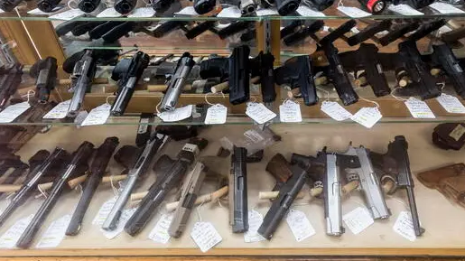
[INFO] depth at the handgun located at [57, 191]: 569 mm
